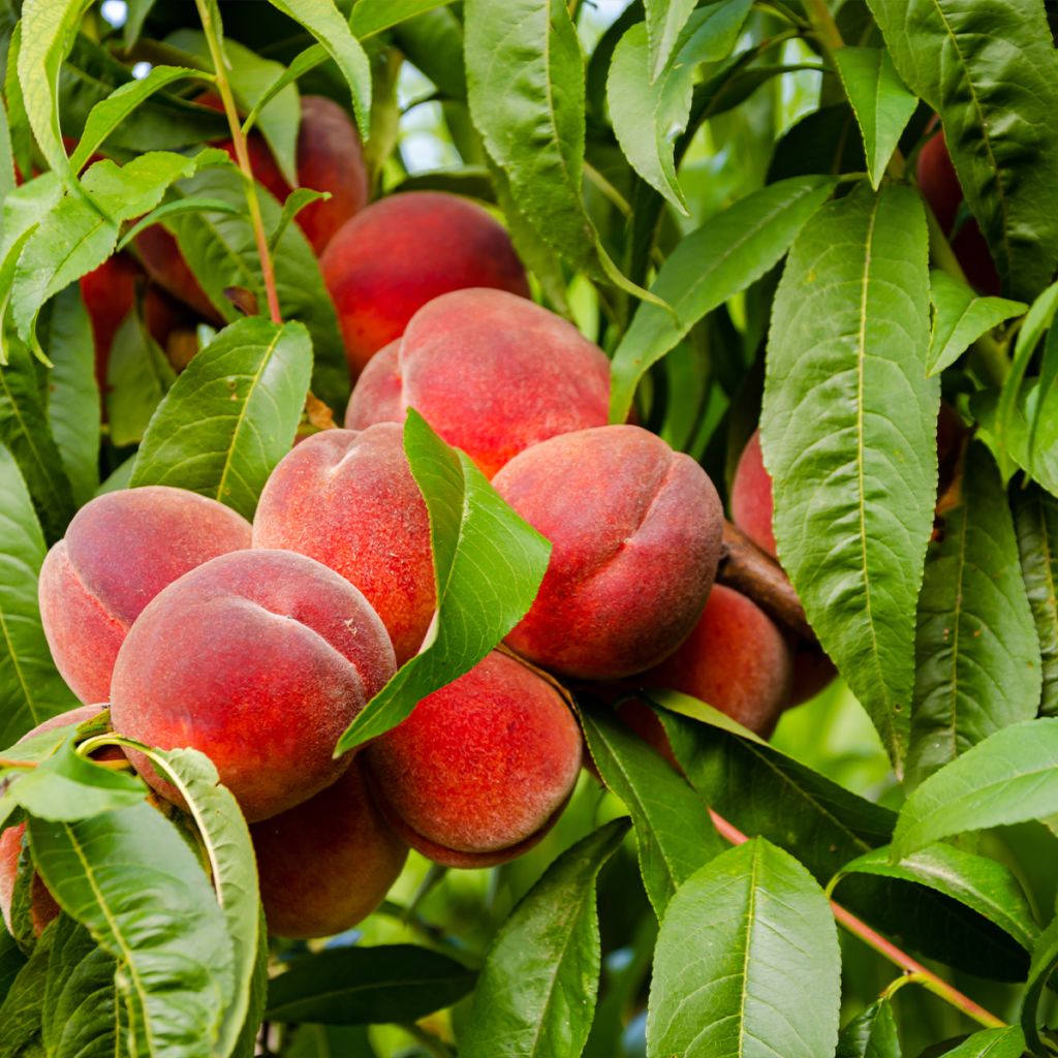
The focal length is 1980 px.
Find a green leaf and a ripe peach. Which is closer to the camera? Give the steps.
Green leaf: at (858, 438), depth ≈ 52.6 cm
Ripe peach: at (252, 674), depth ≈ 44.9 cm
Comparison: 44.9 < 52.6
Answer: ripe peach
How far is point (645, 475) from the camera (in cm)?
52.6
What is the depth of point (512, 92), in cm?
53.9
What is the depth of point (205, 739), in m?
0.446
